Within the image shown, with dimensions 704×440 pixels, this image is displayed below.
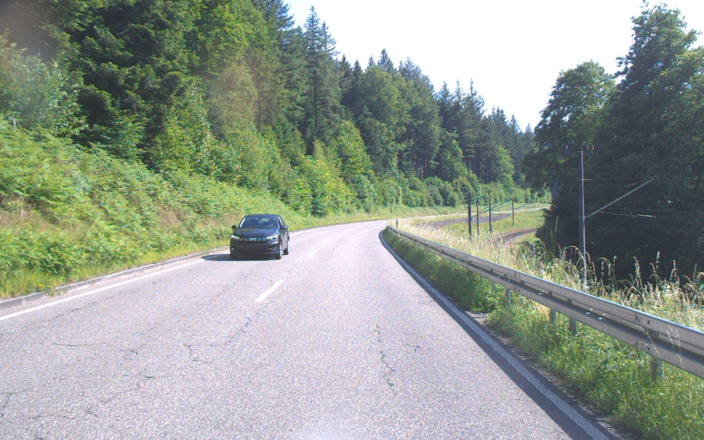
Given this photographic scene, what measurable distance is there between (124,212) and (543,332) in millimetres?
15849

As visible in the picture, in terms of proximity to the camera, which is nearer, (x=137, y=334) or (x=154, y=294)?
(x=137, y=334)

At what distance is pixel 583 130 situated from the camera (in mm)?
75383

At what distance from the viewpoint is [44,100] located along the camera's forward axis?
65.1 feet

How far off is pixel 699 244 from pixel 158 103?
4586 centimetres

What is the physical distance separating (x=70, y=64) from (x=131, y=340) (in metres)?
20.6

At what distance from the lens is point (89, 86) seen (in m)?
27.0

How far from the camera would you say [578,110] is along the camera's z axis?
78441 millimetres

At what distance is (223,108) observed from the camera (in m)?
63.6

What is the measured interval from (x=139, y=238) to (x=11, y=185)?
632 cm

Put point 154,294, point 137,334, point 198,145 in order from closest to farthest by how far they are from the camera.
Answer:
point 137,334, point 154,294, point 198,145

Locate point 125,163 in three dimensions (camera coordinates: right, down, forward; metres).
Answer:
(-9.20, -2.20, 26.16)

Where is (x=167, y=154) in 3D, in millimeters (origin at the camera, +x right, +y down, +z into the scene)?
(-9536, -3197, 33106)

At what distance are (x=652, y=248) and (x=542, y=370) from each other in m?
57.3

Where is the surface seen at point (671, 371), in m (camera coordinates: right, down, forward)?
(2.51, 1.13, 5.09)

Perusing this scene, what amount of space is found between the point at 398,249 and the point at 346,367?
22.1m

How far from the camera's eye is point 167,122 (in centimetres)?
3134

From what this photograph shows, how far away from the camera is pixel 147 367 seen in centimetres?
656

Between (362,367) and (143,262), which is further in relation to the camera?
(143,262)

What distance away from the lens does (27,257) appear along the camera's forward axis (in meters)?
11.5

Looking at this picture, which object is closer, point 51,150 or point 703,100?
point 51,150

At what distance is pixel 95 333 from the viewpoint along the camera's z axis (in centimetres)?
830

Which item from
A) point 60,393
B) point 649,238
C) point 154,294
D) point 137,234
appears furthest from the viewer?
point 649,238
